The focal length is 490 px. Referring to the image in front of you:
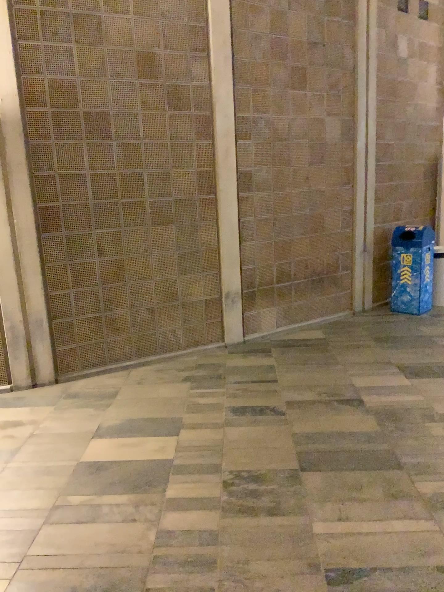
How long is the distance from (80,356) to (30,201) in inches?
56.8

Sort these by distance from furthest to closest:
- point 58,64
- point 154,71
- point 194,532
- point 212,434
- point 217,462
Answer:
point 154,71 → point 58,64 → point 212,434 → point 217,462 → point 194,532

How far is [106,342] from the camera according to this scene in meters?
4.59

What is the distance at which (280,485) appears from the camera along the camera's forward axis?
2717mm

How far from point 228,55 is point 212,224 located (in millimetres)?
1591

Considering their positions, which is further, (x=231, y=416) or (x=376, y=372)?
(x=376, y=372)

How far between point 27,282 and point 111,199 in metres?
1.02

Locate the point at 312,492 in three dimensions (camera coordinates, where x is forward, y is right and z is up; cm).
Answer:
(264, 49, -109)

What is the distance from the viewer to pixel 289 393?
394cm

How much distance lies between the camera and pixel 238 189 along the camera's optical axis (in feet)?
16.2

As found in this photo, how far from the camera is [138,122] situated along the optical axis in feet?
14.3

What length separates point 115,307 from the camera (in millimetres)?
4566

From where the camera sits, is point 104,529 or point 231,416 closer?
point 104,529

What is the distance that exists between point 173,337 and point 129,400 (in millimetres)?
1076

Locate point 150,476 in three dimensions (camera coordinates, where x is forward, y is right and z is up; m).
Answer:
(2.88, -0.41, -1.10)

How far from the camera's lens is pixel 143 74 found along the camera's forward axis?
14.1 ft

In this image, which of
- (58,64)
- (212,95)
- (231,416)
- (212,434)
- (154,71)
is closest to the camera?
(212,434)

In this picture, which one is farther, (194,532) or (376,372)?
(376,372)

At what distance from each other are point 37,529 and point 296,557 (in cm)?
129

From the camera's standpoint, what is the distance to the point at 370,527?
7.70 ft

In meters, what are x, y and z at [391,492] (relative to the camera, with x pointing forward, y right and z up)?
(2.60, 0.90, -1.08)

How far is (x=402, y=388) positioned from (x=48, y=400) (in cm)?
284

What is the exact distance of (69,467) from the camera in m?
3.01
